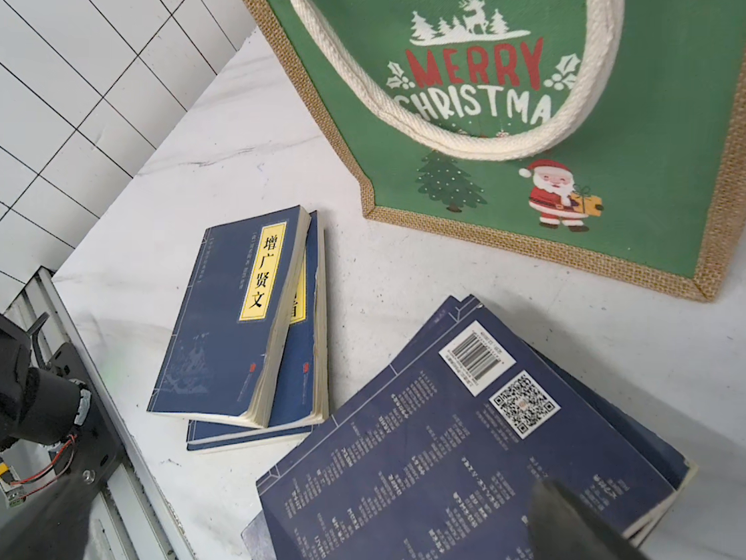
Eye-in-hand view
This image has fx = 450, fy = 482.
(1) If the image is revealed gradually from the bottom up, which of the dark book seen at (x=215, y=384) or the yellow label seen at (x=273, y=233) appears last? Return JSON.
Solution: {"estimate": "the yellow label"}
(2) Suppose the image is rotated 180 degrees. Which of the dark book seen at (x=215, y=384) or the yellow label seen at (x=273, y=233) would end up nearer the bottom edge? Return JSON.
Solution: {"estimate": "the yellow label"}
